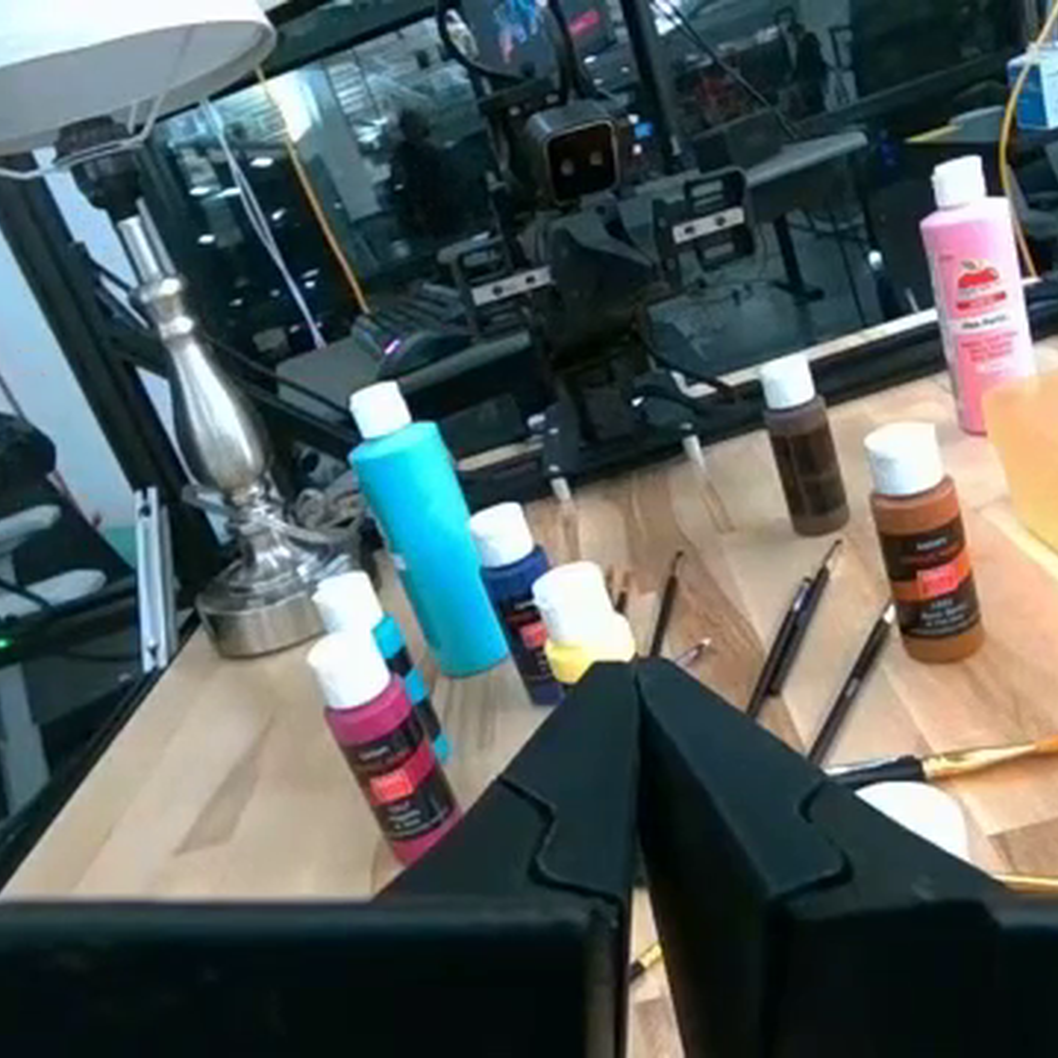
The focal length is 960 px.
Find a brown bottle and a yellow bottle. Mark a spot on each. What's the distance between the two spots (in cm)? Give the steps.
Brown bottle: at (918, 501), depth ≈ 37.8 cm
Yellow bottle: at (589, 633), depth ≈ 35.6 cm
Difference in the image plane ≈ 14.1 cm
Depth difference = 37.8 − 35.6 = 2.2 cm
Total distance = √(difference in the image plane² + depth difference²) = √(14.1² + 2.2²) = 14.3 cm
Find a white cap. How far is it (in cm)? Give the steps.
Location: (342, 659)
Edge pixels: (331, 632), (367, 703)
Span in the image = √((367 − 331)² + (703 − 632)²) = 80 px
Actual span ≈ 3.1 cm
Distance = focal length × actual span ÷ span in the image = 960 × 3.1 ÷ 80 = 37.2 cm
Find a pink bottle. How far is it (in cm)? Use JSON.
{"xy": [968, 230], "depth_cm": 54.8}
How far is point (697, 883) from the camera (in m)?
0.08
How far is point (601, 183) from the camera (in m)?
0.57
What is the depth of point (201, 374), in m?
0.63
